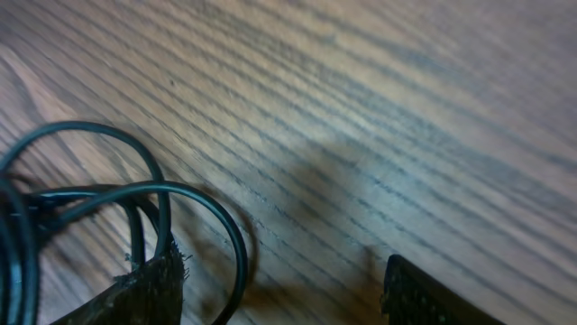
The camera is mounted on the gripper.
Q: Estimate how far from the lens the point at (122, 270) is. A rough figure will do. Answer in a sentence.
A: Judging by eye, the point at (122, 270) is 122 mm from the camera.
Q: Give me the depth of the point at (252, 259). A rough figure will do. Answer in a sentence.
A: The range from the camera to the point at (252, 259) is 118 mm.
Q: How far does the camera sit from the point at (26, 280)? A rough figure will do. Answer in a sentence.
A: From the viewpoint of this photo, the point at (26, 280) is 114 mm away.
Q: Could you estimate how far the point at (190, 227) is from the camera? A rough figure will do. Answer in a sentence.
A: From the viewpoint of this photo, the point at (190, 227) is 122 mm away.
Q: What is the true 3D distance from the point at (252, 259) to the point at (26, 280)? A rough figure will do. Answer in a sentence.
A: Going straight from the point at (252, 259) to the point at (26, 280) covers 89 mm.
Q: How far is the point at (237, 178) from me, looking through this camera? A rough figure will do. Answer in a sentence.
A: The distance from the camera to the point at (237, 178) is 123 mm.
